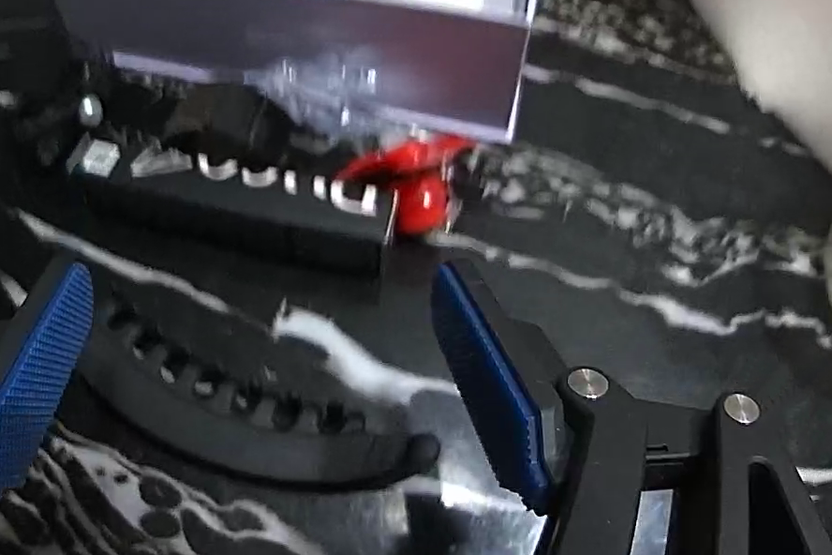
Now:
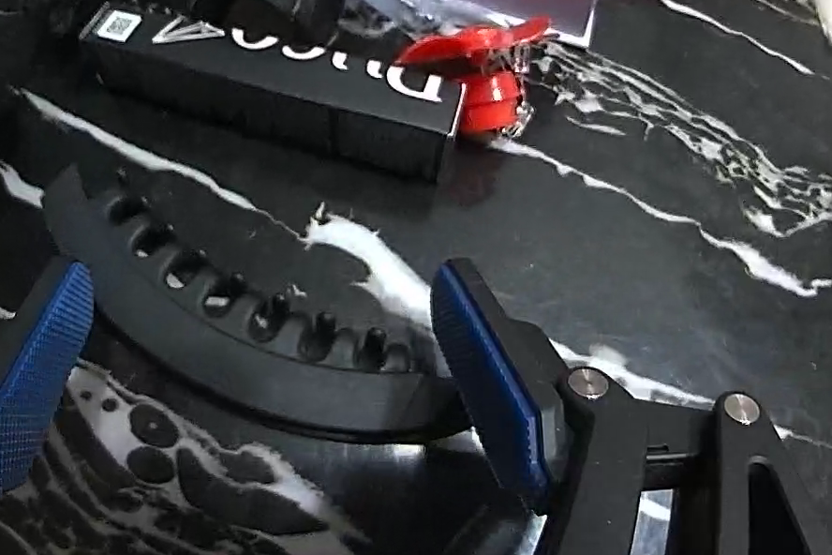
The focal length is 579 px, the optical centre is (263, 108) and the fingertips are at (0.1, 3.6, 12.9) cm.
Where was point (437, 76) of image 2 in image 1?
[373, 186]
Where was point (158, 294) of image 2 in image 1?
[154, 385]
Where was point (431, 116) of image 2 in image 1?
[368, 227]
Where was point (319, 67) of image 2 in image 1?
[273, 194]
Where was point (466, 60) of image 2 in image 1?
[396, 175]
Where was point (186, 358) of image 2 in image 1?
[182, 434]
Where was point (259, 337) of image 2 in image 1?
[240, 414]
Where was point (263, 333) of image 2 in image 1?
[243, 410]
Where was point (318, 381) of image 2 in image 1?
[291, 444]
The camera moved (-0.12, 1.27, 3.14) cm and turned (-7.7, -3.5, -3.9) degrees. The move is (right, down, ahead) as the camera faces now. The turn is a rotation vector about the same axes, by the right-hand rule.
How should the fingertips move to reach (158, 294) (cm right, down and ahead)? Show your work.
Same point in image 1: (154, 385)
Lens distortion: too large to triangulate
Depth ≈ 13.0 cm
Right of the camera ≈ -2.5 cm
Down from the camera ≈ 4.4 cm
Offset = (right, down, depth) − fingertips = (-2.5, 4.4, 13.0) − (0.1, 3.6, 12.9) = (-2.6, 0.8, 0.1) cm
Would the fingertips close on that exact spot? maybe
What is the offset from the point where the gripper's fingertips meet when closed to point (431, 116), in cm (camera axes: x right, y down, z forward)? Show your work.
Same point in image 1: (368, 227)
Lens distortion: small
Corrected for the turn = (368, 227) rotated by (7.7, 3.5, 3.9) degrees = (397, 157)
Disparity in y = 157 − 116 = 41 px
Pixels from centre = 157 − 108 = 49 px
Depth = (focal length × move down − pixels from centre × move ahead) ÷ disparity = (579 × 1.27 − 49 × 3.14) ÷ 41 = (735.33 − 153.86) ÷ 41 = 581.47 ÷ 41 = 14.2 cm
Right of the camera = (x − centre x) × depth ÷ focal length = (431 − 263) × 14.2 ÷ 579 = 4.1 cm
Down from the camera = (y − centre y) × depth ÷ focal length = (116 − 108) × 14.2 ÷ 579 = 0.2 cm
Offset = (right, down, depth) − fingertips = (4.1, 0.2, 14.2) − (0.1, 3.6, 12.9) = (4.0, -3.4, 1.3) cm
Would the fingertips close on that exact spot? no
